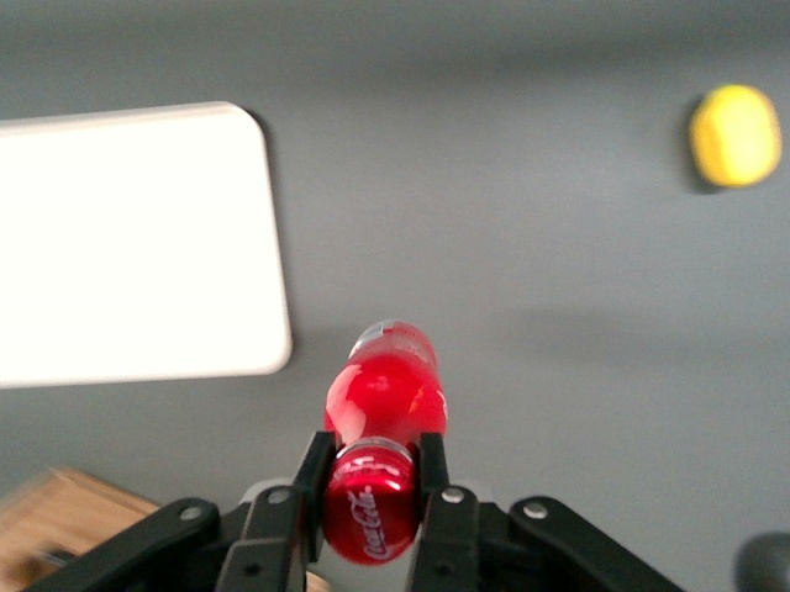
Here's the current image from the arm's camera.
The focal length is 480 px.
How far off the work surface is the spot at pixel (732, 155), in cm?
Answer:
4.0
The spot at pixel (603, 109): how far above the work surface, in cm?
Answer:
0.0
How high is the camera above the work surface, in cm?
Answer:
46.6
